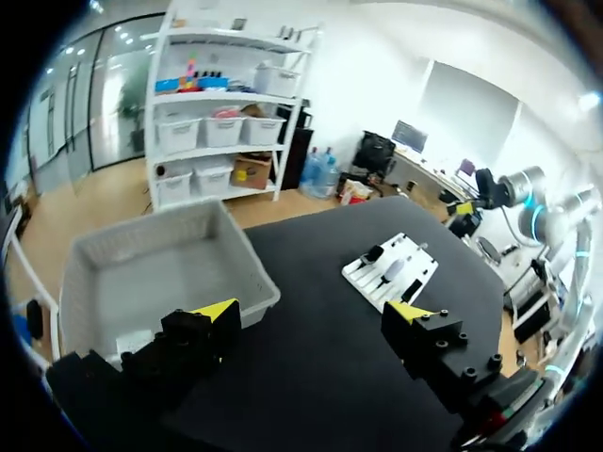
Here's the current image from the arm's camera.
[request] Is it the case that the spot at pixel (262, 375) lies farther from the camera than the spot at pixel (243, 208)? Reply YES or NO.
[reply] NO.
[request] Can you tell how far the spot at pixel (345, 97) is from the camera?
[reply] 2.04 m.
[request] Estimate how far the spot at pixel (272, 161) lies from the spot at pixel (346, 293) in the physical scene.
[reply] 1.76 m.
